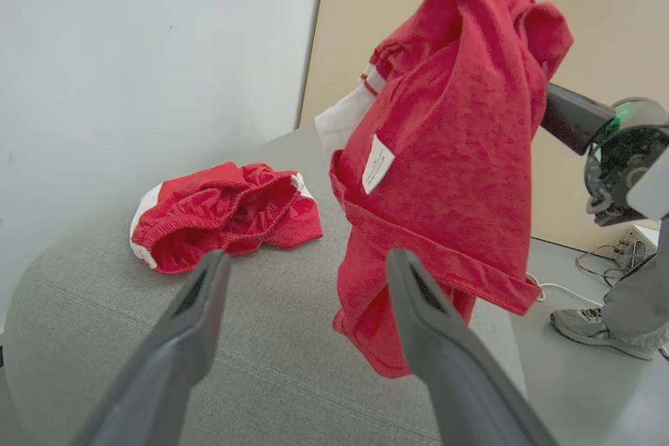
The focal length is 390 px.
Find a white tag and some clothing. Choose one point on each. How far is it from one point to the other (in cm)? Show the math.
White tag: at (376, 164), depth: about 20.4 cm
Clothing: at (458, 101), depth: about 18.5 cm
Difference in the image plane: about 4.5 cm
Depth difference = 20.4 - 18.5 = 1.9 cm
Total distance = sqrt(difference in the image plane^2 + depth difference^2) = sqrt(4.5^2 + 1.9^2) = 4.9 cm
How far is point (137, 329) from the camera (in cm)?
36.5
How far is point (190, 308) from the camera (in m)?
0.085
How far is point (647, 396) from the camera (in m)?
0.848
